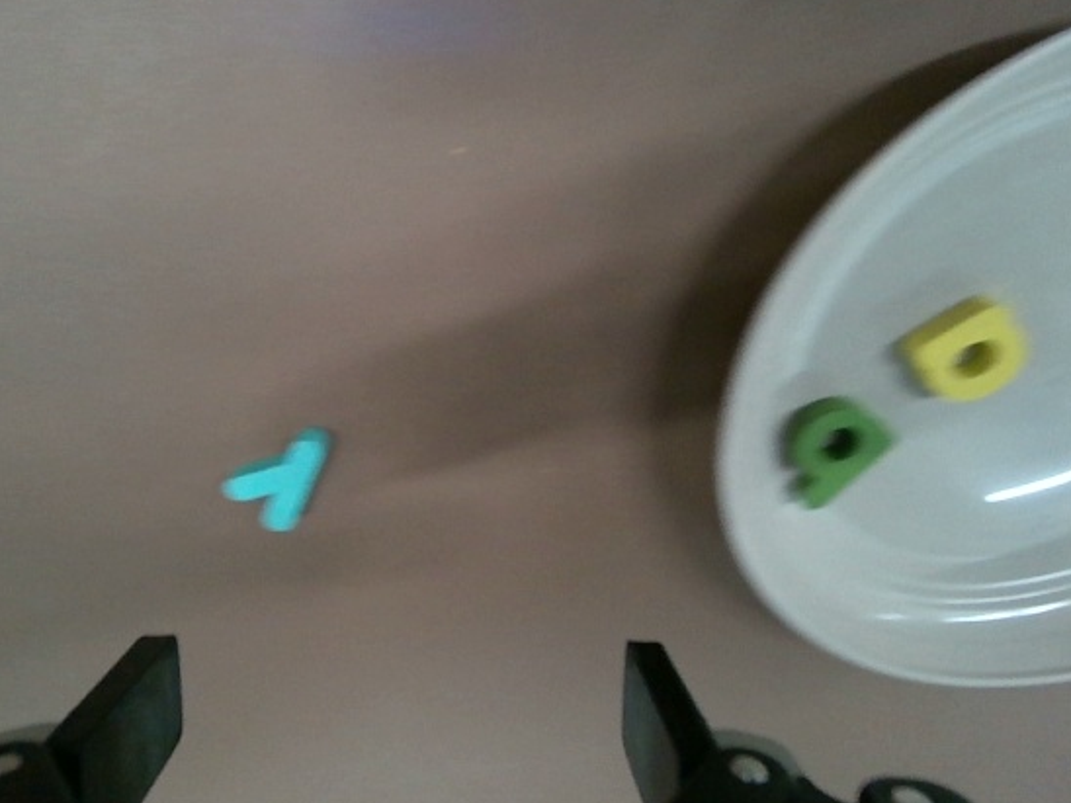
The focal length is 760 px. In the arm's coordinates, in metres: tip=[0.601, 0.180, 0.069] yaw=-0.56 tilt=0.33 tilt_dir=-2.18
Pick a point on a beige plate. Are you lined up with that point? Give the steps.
Beige plate: pixel (845, 555)
Where the gripper would land: (423, 472)
Error right in the image: about 0.130 m
Error up in the image: about -0.026 m
Image right, in the arm's axes = (cos(yaw), sin(yaw)) = (cos(-0.56), sin(-0.56)) = (0.847, -0.531)
Image up, in the arm's axes = (-sin(yaw), cos(yaw)) = (0.531, 0.847)
Move = error right * image right + error up * image up = 0.130 * (0.847, -0.531) + (-0.026) * (0.531, 0.847) = (0.096, -0.091) m
Target = tip + move = (0.601, 0.180) + (0.096, -0.091) = (0.697, 0.089) m
Distance to move = sqrt(0.096^2 + (-0.091)^2) = 0.132 m
Lined up (within 0.02 m)? 0.132 >= 0.02, so no
